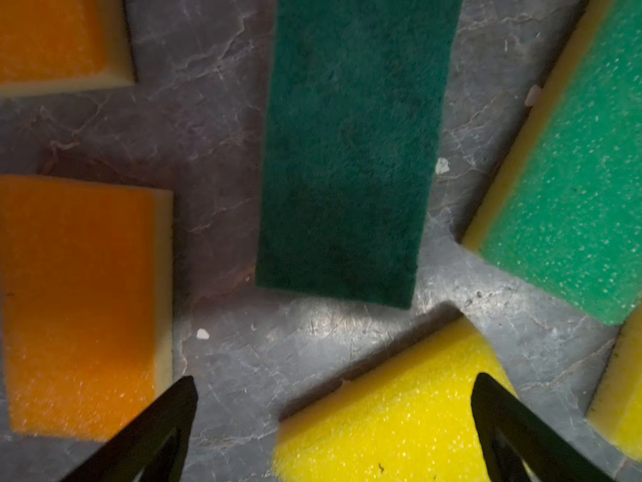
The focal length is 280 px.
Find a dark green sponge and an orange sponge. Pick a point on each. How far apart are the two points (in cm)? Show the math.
Dark green sponge: pixel (352, 144), depth ≈ 11.0 cm
Orange sponge: pixel (77, 303), depth ≈ 12.4 cm
Difference across the image ≈ 13.6 cm
Depth difference = 12.4 - 11.0 = 1.4 cm
Straight-line distance = √(difference across the image² + depth difference²) = √(13.6² + 1.4²) = 13.7 cm
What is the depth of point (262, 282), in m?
0.121
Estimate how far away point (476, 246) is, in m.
0.120
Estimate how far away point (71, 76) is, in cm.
11.2
